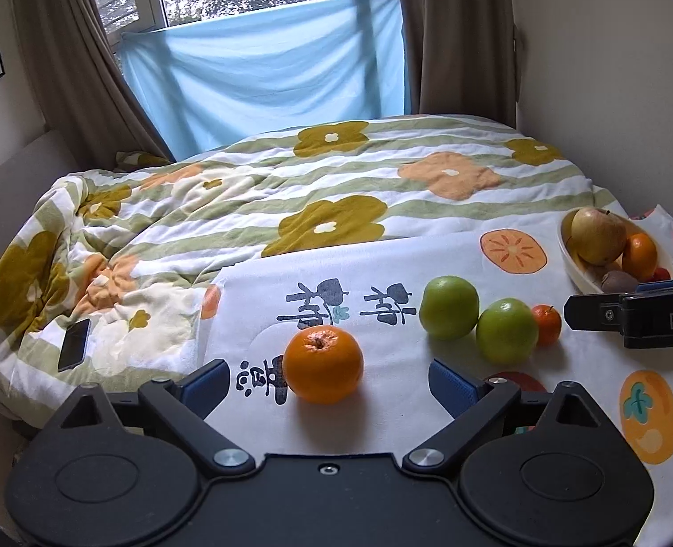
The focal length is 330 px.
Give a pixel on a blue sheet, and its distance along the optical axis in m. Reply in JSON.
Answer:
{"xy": [268, 77], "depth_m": 1.303}

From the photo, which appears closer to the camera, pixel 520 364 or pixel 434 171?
pixel 520 364

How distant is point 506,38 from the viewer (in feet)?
3.411

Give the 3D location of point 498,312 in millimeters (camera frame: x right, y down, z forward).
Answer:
(126, 29, 233)

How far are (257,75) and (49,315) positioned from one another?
4.181 ft

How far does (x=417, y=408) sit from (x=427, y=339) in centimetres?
6.7

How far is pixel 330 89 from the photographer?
138.2 cm

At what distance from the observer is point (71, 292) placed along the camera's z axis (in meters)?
0.638

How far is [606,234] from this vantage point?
0.268m

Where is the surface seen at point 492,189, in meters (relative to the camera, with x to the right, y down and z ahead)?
(0.416, -0.228, 0.796)

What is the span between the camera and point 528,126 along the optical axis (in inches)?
48.13

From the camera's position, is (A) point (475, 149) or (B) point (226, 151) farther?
(B) point (226, 151)

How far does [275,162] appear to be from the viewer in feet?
3.455

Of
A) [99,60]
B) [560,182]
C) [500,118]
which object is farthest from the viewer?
[500,118]

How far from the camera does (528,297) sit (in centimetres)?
29.4

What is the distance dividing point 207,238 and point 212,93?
946mm

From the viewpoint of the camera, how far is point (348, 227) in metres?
0.710

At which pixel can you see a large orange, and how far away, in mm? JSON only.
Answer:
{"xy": [324, 364], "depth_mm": 223}

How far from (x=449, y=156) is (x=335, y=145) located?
0.383 metres

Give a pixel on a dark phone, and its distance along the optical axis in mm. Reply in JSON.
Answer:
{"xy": [74, 344], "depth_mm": 547}

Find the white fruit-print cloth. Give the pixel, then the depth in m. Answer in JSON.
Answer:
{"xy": [379, 268], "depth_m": 0.351}
